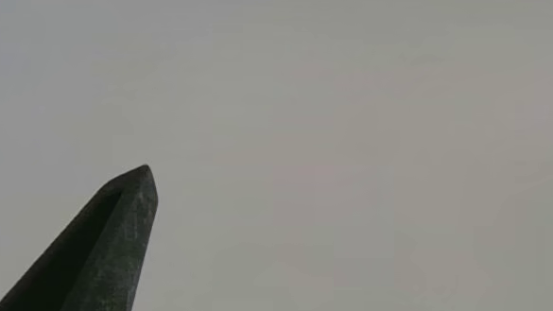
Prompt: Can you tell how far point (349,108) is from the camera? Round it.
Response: about 11 in

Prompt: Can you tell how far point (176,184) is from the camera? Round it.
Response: about 11 in

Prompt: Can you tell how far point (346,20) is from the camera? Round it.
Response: about 14 in

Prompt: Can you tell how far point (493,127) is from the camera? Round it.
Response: about 10 in

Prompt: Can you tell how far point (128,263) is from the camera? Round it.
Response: about 4 in

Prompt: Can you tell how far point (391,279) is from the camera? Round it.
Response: about 8 in

